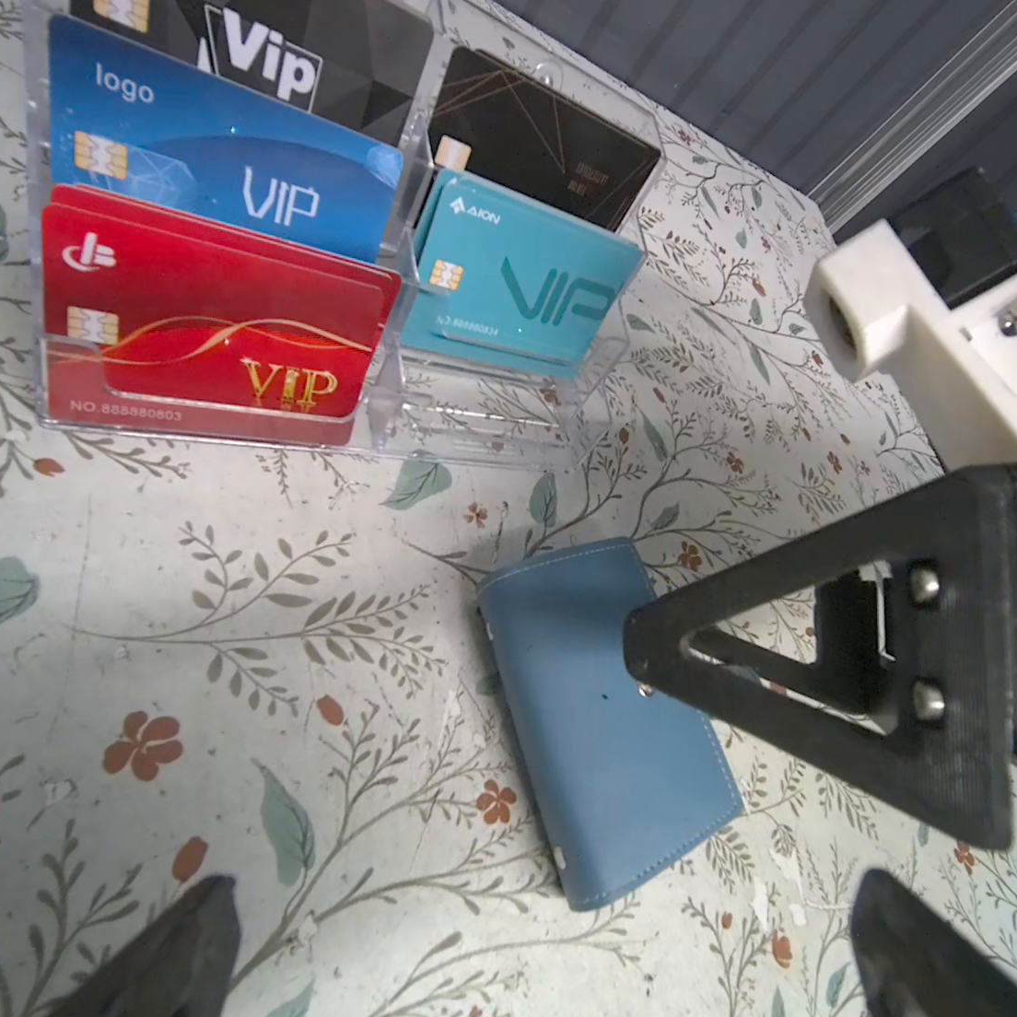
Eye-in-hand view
The red credit card seen at (x=218, y=324) stays where it is. Does the blue-grey card holder seen at (x=624, y=757) need to be moved left or right to reach it? left
Keeping the blue-grey card holder seen at (x=624, y=757) where it is, which way must the blue credit card seen at (x=169, y=135) be moved to reach it, right or left? right
Relative to the photo, should the blue-grey card holder seen at (x=624, y=757) be pushed down or up so it arrives at the red credit card seen at (x=218, y=324)? up
With fingers that open to 0.03 m, is the red credit card seen at (x=218, y=324) too wide for the gripper to close around it? Return a boolean. true
which way does the red credit card seen at (x=218, y=324) move in the image to get to the blue credit card seen at (x=169, y=135), up or down? up
